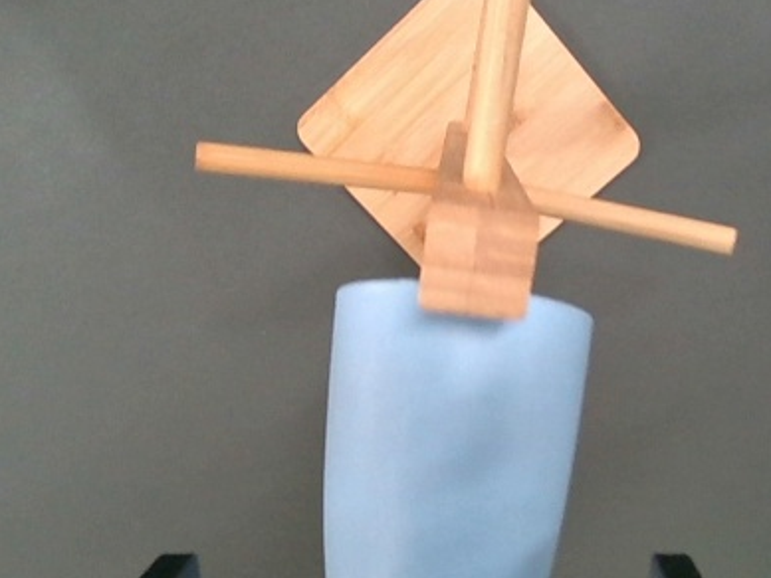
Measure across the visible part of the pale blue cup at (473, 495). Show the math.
Real size: about 6.7 cm
Edges: (326, 477), (564, 507)
Size in pixels = sqrt((564 - 326)^2 + (507 - 477)^2) = 240 px
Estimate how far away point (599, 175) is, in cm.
49.4
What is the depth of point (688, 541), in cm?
58.2
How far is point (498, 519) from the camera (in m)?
0.20
